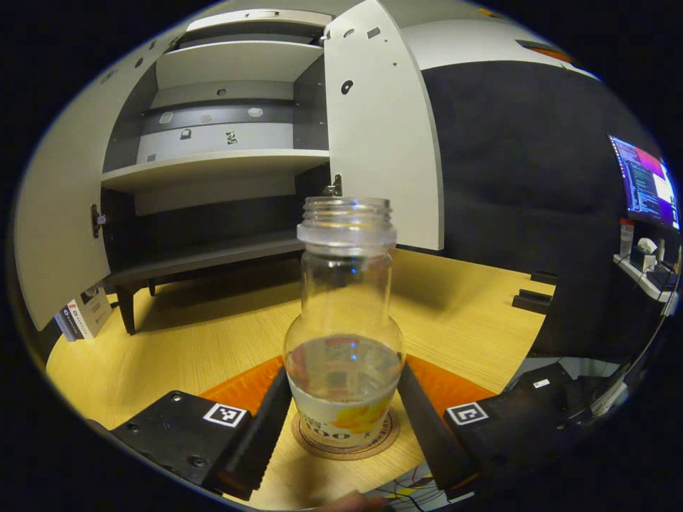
Query: camera to the worktop seen at <188, 341> distance pls
Result: Roughly 271 millimeters
Query: camera to the bottle seen at <345, 327> distance pls
Result: Roughly 93 millimeters
Query: camera to the spot at <427, 295> distance pls
Result: Roughly 405 millimeters
Query: camera to the spot at <479, 350> distance pls
Result: Roughly 227 millimeters
Query: camera to the spot at <456, 397> distance pls
Result: Roughly 76 millimeters
